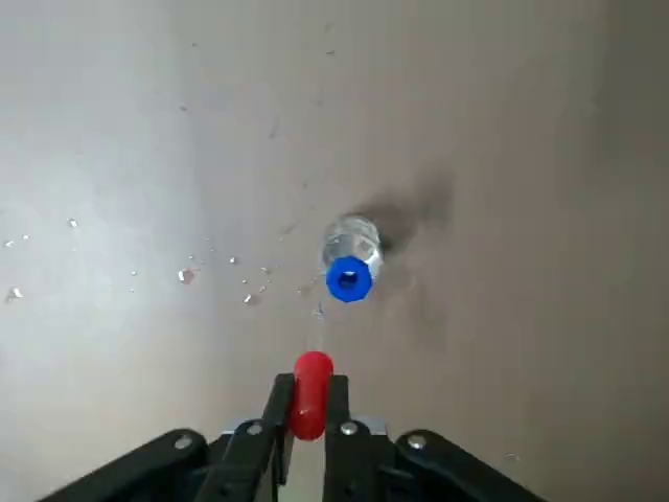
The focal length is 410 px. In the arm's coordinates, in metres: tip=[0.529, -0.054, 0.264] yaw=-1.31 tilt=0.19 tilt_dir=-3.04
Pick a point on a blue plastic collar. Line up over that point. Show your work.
Blue plastic collar: at (352, 260)
Where the gripper would land: (331, 259)
Gap right in the picture ≈ 0.016 m
Gap up in the picture ≈ 0.000 m
Picture right, in the arm's axes = (cos(yaw), sin(yaw)) = (cos(-1.31), sin(-1.31)) = (0.258, -0.966)
Picture up, in the arm's axes = (-sin(yaw), cos(yaw)) = (0.966, 0.258)
Move = gap right * picture right + gap up * picture up = 0.016 * (0.258, -0.966) + 0.000 * (0.966, 0.258) = (0.004, -0.015) m
New position = tip + move = (0.529, -0.054) + (0.004, -0.015) = (0.533, -0.069) m
Distance to move = sqrt(0.004^2 + (-0.015)^2) = 0.016 m
Already lined up (within 0.02 m)? 0.016 < 0.02, so yes
